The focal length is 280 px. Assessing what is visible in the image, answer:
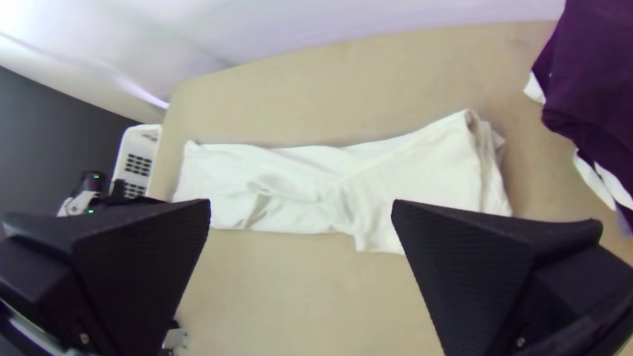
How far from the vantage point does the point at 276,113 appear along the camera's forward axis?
1.678 ft

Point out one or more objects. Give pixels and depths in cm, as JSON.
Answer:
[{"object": "shirt", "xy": [420, 169], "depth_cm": 35.1}]

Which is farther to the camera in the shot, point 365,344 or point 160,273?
point 365,344

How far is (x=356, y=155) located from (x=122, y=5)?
2.142ft

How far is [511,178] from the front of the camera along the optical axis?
0.287m

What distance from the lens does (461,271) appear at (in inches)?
2.58

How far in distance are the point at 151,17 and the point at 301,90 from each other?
0.452 metres

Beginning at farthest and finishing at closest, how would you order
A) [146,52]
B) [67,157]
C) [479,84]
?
1. [67,157]
2. [146,52]
3. [479,84]

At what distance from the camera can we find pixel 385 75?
402 millimetres

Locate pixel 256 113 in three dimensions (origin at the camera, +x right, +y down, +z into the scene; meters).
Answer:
(-0.119, -0.128, 0.542)

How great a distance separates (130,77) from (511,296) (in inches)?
47.73

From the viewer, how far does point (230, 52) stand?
2.257 feet

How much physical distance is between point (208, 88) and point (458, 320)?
28.66 inches

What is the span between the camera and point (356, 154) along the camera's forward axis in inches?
16.14

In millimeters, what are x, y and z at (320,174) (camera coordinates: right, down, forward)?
(6, -5, 437)

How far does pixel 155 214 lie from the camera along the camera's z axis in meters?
0.069

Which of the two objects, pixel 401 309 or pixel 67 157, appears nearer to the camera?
pixel 401 309

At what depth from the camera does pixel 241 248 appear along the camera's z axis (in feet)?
1.646
